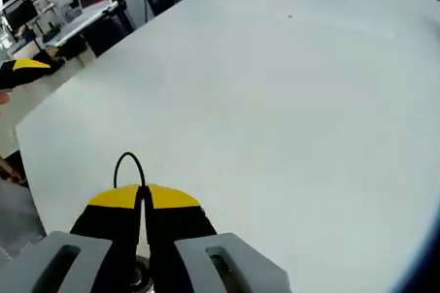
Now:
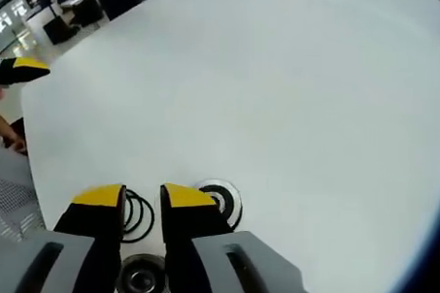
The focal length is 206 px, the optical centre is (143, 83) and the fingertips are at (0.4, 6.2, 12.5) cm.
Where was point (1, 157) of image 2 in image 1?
[0, 187]
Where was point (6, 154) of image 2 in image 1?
[4, 185]
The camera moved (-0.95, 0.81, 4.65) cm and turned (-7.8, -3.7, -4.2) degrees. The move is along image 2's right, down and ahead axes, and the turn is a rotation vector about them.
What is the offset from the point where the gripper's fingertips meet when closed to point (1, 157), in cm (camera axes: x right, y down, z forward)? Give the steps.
In image 1: (0, 187)
Lens distortion: too large to triangulate
Depth by eye ≈ 22.5 cm
Right of the camera ≈ -20.0 cm
Down from the camera ≈ 10.5 cm
Offset = (right, down, depth) - fingertips = (-20.0, 10.5, 22.5) - (0.4, 6.2, 12.5) = (-20.4, 4.3, 10.0) cm
Between the fingers? no
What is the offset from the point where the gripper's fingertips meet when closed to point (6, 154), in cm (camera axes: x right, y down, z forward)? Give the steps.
In image 1: (4, 185)
Lens distortion: too large to triangulate
Depth by eye ≈ 23.7 cm
Right of the camera ≈ -20.0 cm
Down from the camera ≈ 10.4 cm
Offset = (right, down, depth) - fingertips = (-20.0, 10.4, 23.7) - (0.4, 6.2, 12.5) = (-20.4, 4.2, 11.2) cm
Between the fingers? no
